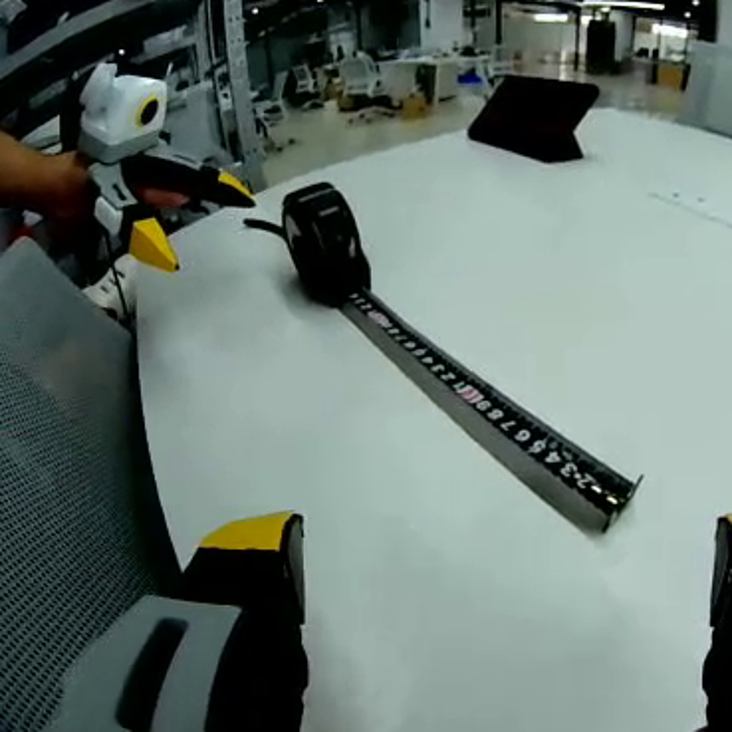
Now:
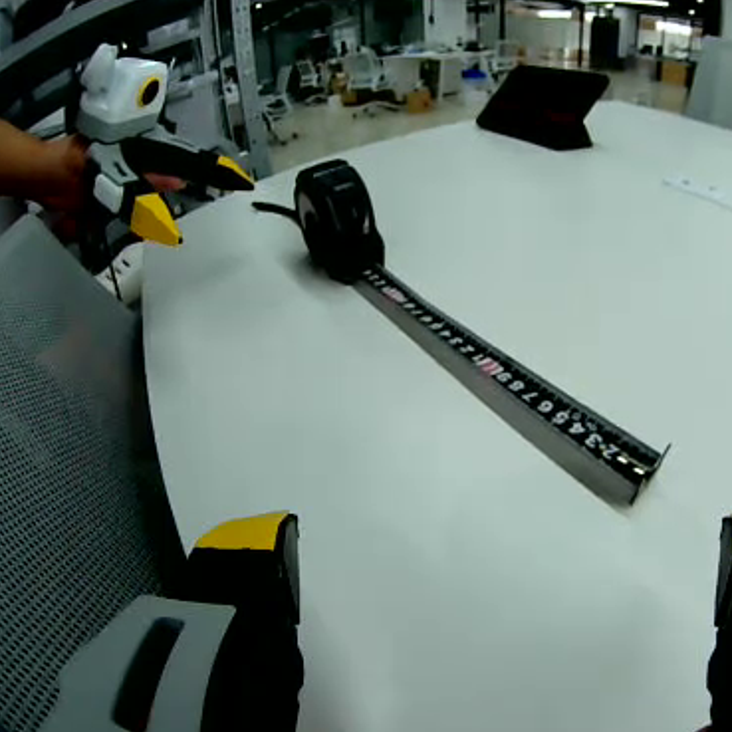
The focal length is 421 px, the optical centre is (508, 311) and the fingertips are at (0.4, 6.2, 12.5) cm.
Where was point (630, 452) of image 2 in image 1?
[604, 482]
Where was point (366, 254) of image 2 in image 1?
[352, 278]
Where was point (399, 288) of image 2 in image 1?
[384, 312]
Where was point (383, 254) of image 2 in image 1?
[369, 278]
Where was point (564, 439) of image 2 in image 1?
[539, 468]
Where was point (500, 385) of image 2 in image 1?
[479, 414]
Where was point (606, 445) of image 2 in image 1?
[580, 474]
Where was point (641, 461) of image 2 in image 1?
[615, 491]
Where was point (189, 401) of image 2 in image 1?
[184, 421]
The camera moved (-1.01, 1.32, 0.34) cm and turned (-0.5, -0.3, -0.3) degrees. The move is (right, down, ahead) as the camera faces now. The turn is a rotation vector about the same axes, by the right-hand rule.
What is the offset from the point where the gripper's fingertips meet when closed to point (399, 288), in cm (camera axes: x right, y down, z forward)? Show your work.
In image 1: (384, 312)
Lens distortion: small
Corrected for the turn = (384, 312) rotated by (0.5, 0.3, 0.3) degrees = (386, 308)
Parallax in y = 308 − 288 = 20 px
Pixels from centre = 308 − 311 = -3 px
Depth = (focal length × move down − pixels from centre × move ahead) ÷ parallax = (421 × 1.32 − (-3) × 0.34) ÷ 20 = (555.72 − (-1.02)) ÷ 20 = 556.74 ÷ 20 = 27.8 cm
Right of the camera ≈ -7.4 cm
Down from the camera ≈ -1.6 cm
Offset = (right, down, depth) − fingertips = (-7.4, -1.6, 27.8) − (0.4, 6.2, 12.5) = (-7.8, -7.8, 15.3) cm
Between the fingers? no
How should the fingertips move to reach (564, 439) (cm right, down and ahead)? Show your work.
In image 1: (539, 468)
Lens distortion: too large to triangulate
Depth ≈ 18.6 cm
Right of the camera ≈ 2.5 cm
Down from the camera ≈ 5.9 cm
Offset = (right, down, depth) − fingertips = (2.5, 5.9, 18.6) − (0.4, 6.2, 12.5) = (2.1, -0.3, 6.1) cm
Between the fingers? no
